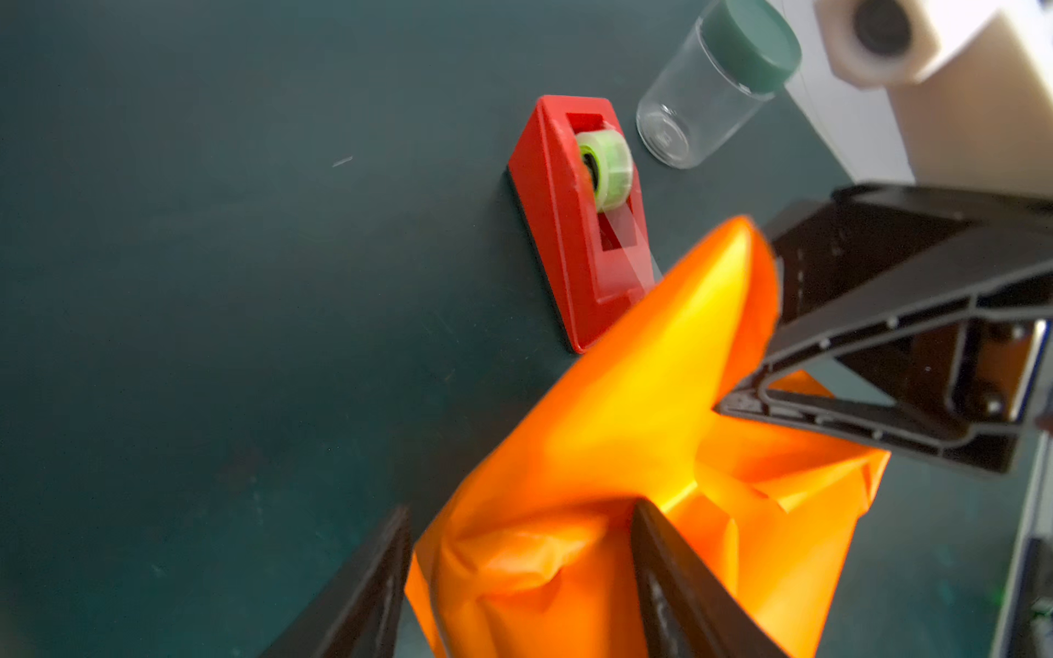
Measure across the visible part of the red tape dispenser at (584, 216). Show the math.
Actual size: about 7.7 cm
Opposite edges: (532, 235), (641, 196)
Size in the image = sqrt((641 - 532)^2 + (235 - 196)^2) = 116 px
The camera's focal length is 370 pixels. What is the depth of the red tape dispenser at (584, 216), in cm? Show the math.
Depth = focal length * actual size / size in the image = 370 * 7.7 / 116 = 24.6 cm
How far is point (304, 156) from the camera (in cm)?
23.4
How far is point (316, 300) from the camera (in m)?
0.210
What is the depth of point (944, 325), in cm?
10.1
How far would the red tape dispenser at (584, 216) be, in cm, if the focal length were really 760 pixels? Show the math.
Depth = focal length * actual size / size in the image = 760 * 7.7 / 116 = 50.4 cm
